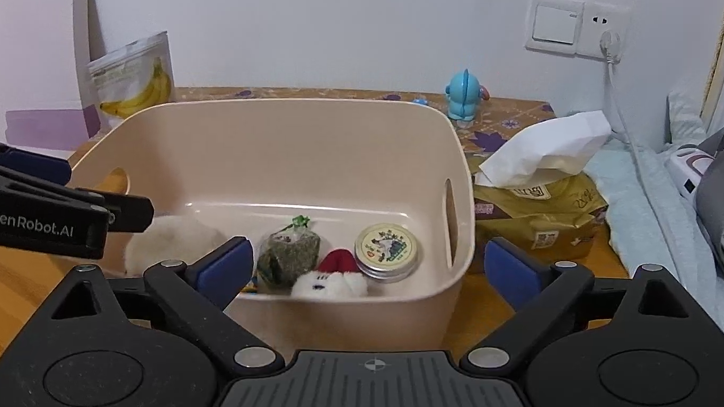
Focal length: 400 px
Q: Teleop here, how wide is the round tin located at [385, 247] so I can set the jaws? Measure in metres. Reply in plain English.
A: A gripper closing on the round tin located at [385, 247] needs an opening of about 0.053m.
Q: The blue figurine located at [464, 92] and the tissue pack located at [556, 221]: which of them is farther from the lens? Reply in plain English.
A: Of the blue figurine located at [464, 92] and the tissue pack located at [556, 221], the one sitting further away is the blue figurine.
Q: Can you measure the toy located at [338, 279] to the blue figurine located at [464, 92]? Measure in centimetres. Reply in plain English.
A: The vector from the toy located at [338, 279] to the blue figurine located at [464, 92] has a length of 34.1cm.
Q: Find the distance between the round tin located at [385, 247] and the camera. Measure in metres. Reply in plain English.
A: In camera coordinates, the round tin located at [385, 247] has a depth of 0.323m.
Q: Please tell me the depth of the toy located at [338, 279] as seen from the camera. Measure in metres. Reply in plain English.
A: The toy located at [338, 279] appears at a camera distance of 0.265m.
